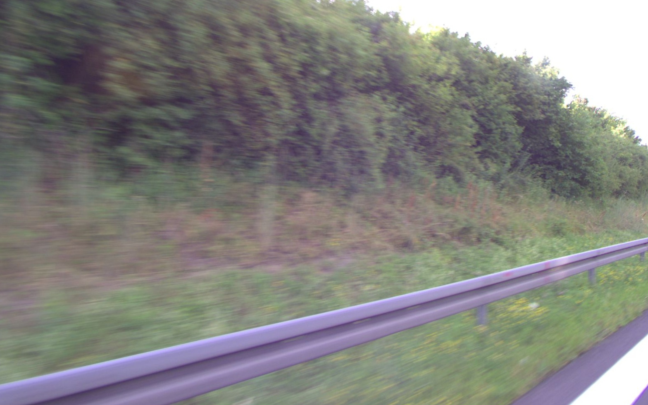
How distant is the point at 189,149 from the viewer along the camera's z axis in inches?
297

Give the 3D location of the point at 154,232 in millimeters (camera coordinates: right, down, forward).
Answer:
(-2373, 409, 5854)

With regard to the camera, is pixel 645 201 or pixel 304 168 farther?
pixel 645 201

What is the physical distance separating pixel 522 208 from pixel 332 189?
27.7 ft

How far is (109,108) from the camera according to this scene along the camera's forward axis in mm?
6752

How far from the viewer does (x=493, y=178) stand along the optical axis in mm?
15738

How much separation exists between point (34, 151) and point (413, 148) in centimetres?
875

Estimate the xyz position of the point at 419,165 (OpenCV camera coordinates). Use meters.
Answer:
(2.77, -1.05, 11.80)

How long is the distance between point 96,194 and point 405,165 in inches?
320

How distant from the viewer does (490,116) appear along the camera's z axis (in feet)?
48.1

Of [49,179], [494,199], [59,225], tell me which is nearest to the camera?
[59,225]

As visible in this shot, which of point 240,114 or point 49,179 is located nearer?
point 49,179

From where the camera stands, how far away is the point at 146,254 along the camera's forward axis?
213 inches

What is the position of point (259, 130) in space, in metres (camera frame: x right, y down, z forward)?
(-1.29, -1.40, 8.32)

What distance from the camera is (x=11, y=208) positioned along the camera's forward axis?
4.97 m

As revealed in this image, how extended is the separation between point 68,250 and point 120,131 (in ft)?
9.77

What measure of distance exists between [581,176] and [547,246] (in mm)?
9137

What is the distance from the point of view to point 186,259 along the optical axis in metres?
5.57

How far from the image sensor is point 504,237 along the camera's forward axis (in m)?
10.8

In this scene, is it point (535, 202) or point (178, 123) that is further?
point (535, 202)

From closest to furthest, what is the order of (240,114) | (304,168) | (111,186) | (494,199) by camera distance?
1. (111,186)
2. (240,114)
3. (304,168)
4. (494,199)

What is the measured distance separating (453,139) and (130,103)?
9.55 m

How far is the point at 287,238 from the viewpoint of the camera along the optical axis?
269 inches
